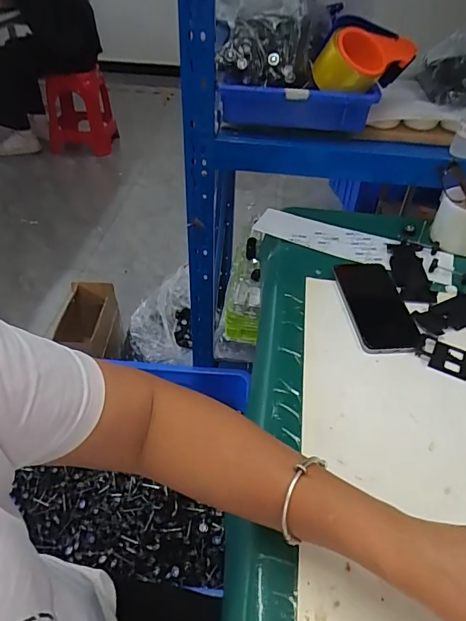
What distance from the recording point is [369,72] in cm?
63.3

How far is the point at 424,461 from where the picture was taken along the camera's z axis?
419mm

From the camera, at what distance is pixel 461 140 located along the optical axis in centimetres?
65.9

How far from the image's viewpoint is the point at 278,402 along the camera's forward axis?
463 millimetres

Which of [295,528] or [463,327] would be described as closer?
[295,528]

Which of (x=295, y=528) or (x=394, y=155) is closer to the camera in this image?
(x=295, y=528)

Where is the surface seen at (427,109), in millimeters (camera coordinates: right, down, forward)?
(328, -339, 748)

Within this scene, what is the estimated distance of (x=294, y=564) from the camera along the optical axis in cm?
34.5

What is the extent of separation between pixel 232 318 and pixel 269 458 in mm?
657

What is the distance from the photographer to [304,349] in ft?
1.659

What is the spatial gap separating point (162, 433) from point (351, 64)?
0.565m

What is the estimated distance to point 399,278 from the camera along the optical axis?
0.628 meters

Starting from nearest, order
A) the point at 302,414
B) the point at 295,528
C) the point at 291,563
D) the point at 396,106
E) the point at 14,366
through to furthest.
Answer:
the point at 14,366 → the point at 295,528 → the point at 291,563 → the point at 302,414 → the point at 396,106

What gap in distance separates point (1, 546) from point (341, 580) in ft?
0.810

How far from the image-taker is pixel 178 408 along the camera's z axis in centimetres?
34.3

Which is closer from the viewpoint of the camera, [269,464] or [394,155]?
[269,464]

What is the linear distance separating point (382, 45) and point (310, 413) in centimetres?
53.5

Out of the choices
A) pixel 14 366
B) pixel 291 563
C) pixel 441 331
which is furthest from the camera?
pixel 441 331

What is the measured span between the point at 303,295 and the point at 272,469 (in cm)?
31.4

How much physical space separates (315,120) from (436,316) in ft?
1.157

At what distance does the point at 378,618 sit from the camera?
323mm

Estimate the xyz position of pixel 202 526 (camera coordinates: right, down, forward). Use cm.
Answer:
(-6.1, 43.2, 88.9)

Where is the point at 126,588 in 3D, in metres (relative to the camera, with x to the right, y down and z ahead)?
(-0.118, 0.306, 0.490)
